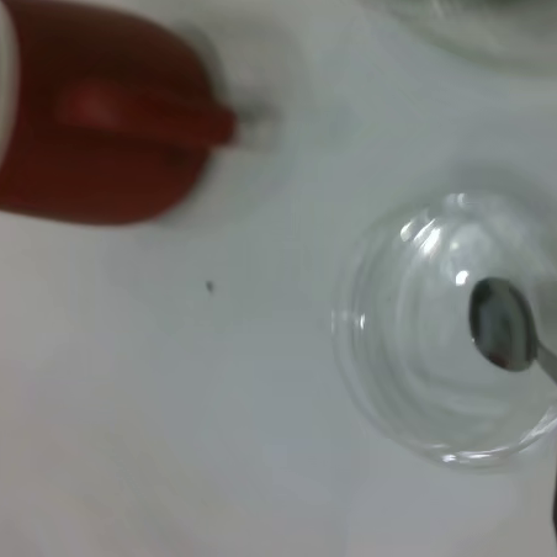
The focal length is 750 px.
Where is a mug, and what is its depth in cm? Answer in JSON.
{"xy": [93, 122], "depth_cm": 25.6}
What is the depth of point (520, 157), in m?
0.229
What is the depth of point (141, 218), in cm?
32.5
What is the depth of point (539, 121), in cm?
22.6
